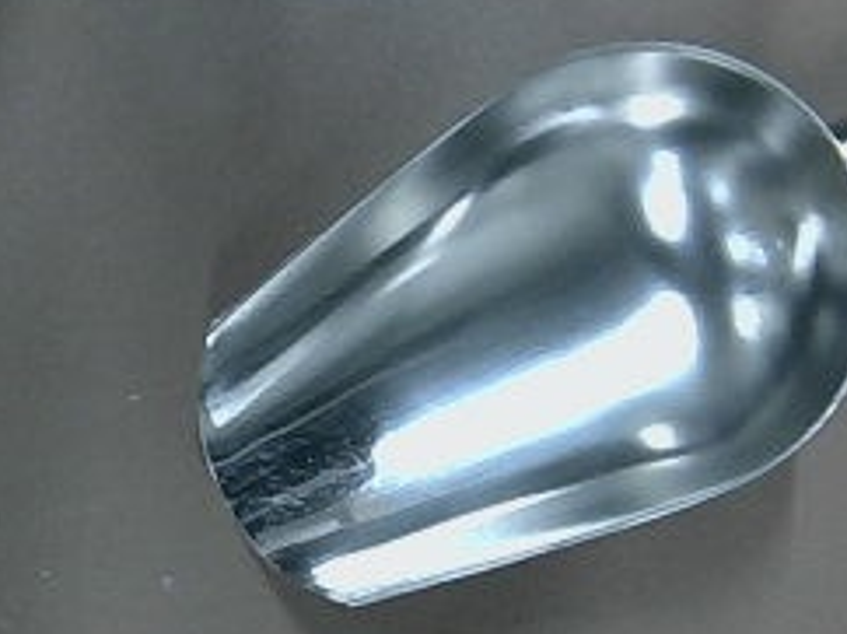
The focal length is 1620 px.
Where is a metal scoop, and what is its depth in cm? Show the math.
Pixel: (596, 309)
Opposite edges: (640, 47), (834, 404)
Size in pixels = √((834 - 640)² + (404 - 47)²) = 406 px
Physical size ≈ 8.5 cm
Depth = focal length × physical size / size in pixels = 1620 × 8.5 / 406 = 33.9 cm
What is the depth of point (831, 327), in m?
0.337
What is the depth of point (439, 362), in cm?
35.2
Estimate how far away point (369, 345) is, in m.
0.353
